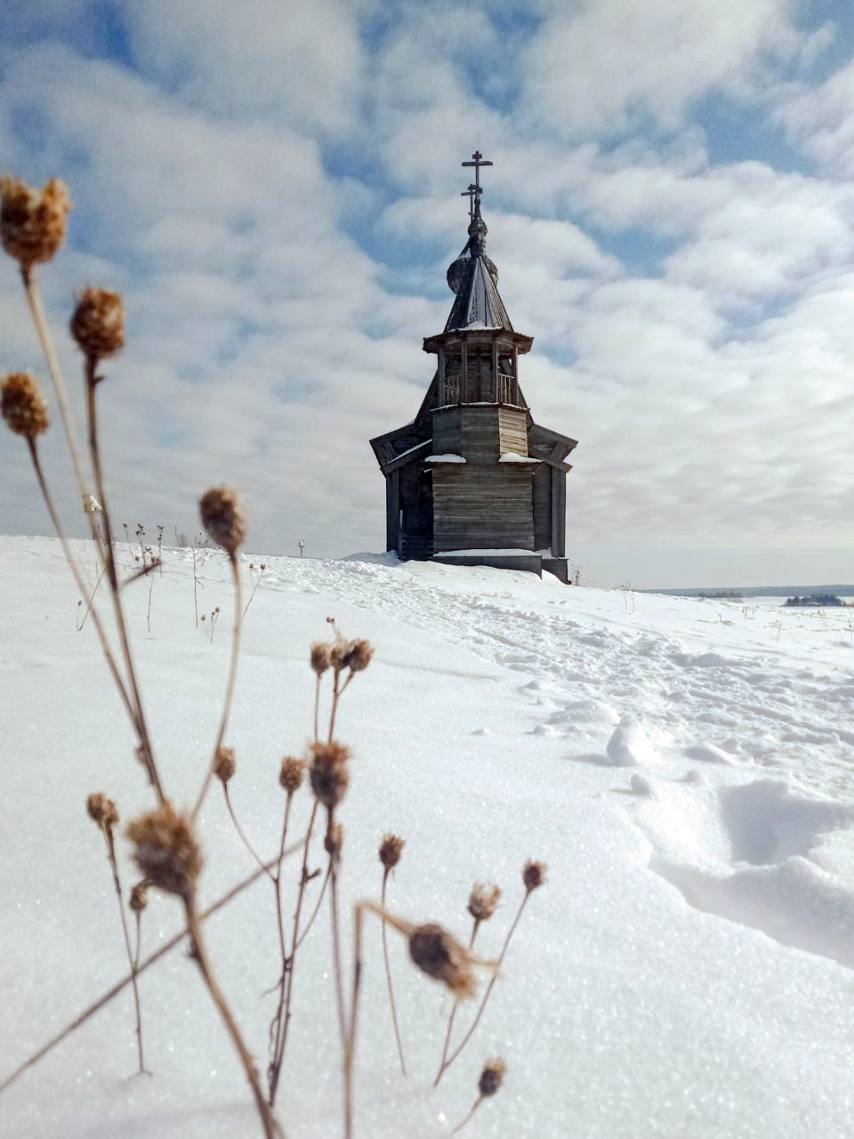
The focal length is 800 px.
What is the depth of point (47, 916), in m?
0.32
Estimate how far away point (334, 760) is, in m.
0.25
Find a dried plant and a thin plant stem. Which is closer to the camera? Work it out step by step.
Dried plant: at (107, 830), depth ≈ 29.1 cm
Thin plant stem: at (113, 581), depth ≈ 24.5 cm
Depths: 24.5 < 29.1
Closer: thin plant stem
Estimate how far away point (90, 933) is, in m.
0.32
